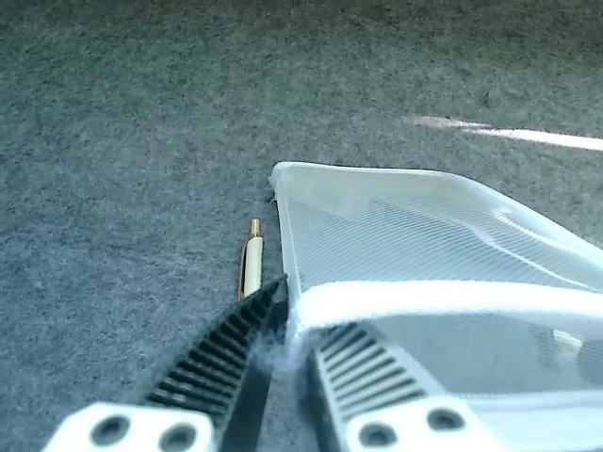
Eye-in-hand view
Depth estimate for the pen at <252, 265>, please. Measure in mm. about 266 millimetres
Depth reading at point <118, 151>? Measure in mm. about 300 millimetres
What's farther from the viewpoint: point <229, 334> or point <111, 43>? point <111, 43>
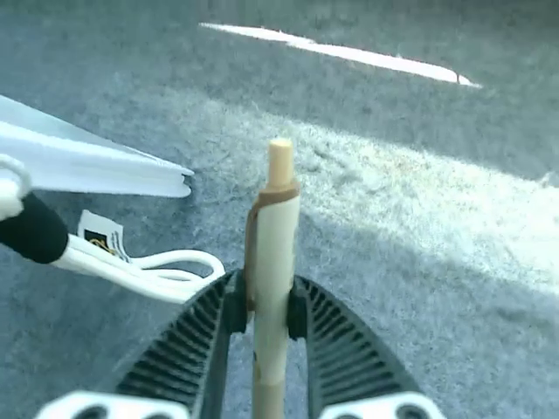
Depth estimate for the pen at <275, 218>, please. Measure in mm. about 112 millimetres
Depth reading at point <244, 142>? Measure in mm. about 290 millimetres
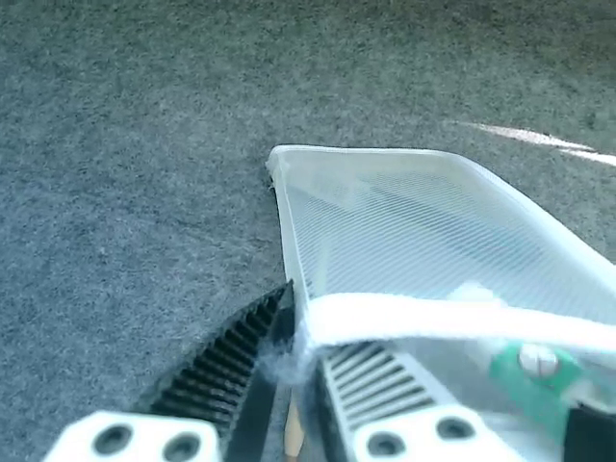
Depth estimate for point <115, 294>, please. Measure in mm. about 259 millimetres
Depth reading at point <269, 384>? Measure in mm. about 105 millimetres
